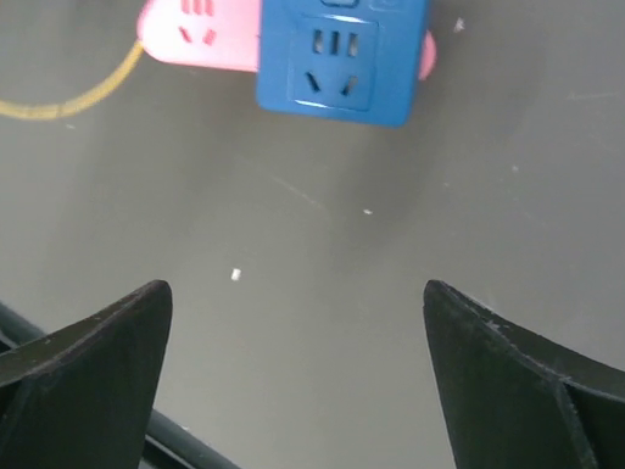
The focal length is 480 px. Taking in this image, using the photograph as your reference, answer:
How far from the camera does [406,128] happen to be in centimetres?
25.4

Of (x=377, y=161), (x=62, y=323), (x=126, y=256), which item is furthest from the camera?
(x=62, y=323)

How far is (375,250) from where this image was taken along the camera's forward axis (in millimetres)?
271

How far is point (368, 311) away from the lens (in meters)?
0.28

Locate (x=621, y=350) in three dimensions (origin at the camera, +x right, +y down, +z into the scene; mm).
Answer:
(163, 61, 251)

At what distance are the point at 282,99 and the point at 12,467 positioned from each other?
0.14 meters

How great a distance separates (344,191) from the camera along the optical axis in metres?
0.27

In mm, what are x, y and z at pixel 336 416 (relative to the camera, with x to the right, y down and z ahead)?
(15, 112, 297)

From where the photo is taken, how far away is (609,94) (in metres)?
0.23

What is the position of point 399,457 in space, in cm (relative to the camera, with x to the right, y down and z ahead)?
(5.3, 13.6, 29.3)

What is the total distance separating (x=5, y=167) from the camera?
0.32m

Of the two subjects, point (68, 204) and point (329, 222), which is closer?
point (329, 222)

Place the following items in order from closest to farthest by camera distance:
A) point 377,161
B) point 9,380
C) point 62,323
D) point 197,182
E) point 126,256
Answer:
point 9,380 → point 377,161 → point 197,182 → point 126,256 → point 62,323

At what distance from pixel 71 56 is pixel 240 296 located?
7.16 inches

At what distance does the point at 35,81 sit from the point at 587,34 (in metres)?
0.32

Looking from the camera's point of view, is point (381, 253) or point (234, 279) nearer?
point (381, 253)

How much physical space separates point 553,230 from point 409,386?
11.9 cm

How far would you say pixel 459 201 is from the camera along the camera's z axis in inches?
10.05

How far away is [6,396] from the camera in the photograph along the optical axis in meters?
0.07

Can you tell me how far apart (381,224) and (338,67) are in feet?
0.38

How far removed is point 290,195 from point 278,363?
106 millimetres

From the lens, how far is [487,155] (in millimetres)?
247
